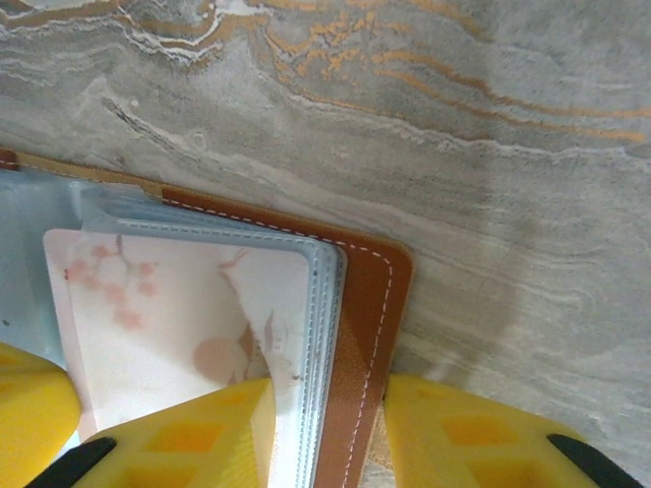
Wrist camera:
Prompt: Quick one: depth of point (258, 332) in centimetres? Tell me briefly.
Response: About 8.8 cm from the camera.

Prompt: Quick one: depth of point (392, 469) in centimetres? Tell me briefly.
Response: About 10.3 cm from the camera.

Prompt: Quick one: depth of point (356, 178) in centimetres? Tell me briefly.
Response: About 7.7 cm from the camera.

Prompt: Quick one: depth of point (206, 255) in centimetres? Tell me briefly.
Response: About 8.4 cm from the camera.

